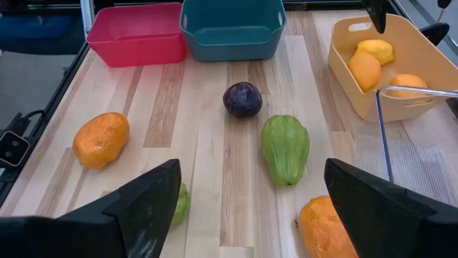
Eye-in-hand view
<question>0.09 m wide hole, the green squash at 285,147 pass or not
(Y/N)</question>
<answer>Y</answer>
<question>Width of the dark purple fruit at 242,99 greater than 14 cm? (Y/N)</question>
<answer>N</answer>
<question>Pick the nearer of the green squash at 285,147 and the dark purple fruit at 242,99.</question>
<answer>the green squash</answer>
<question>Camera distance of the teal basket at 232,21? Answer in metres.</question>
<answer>around 0.541 m</answer>
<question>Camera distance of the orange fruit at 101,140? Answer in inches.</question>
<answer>around 13.1 in</answer>
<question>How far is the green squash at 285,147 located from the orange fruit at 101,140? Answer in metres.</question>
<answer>around 0.262 m</answer>
